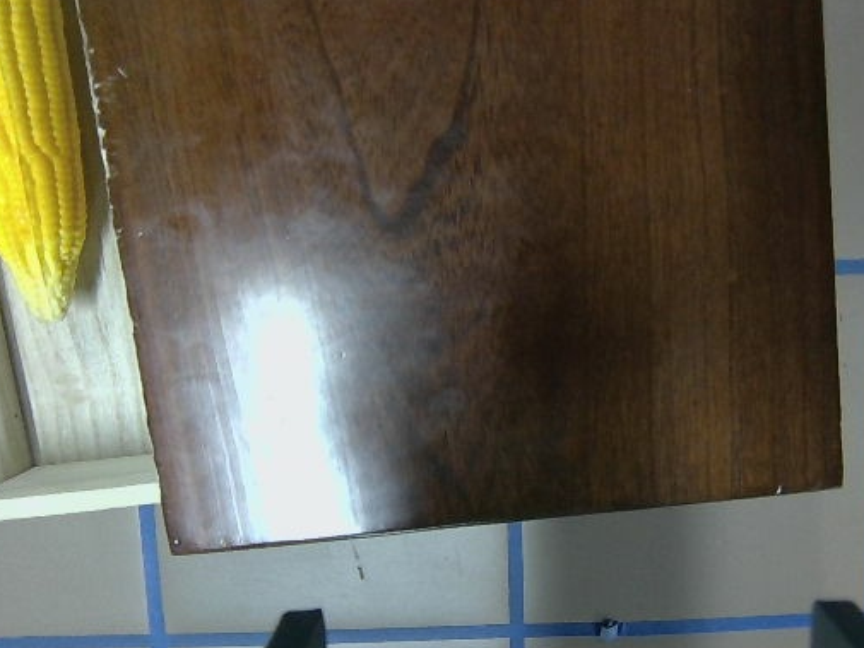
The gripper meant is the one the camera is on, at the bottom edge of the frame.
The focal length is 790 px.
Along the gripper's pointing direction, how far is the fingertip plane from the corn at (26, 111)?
18.0 centimeters in the pointing direction.

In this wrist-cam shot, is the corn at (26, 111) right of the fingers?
No.

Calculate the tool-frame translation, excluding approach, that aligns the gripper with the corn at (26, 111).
You'd move 20.9 centimeters left and 13.1 centimeters up.

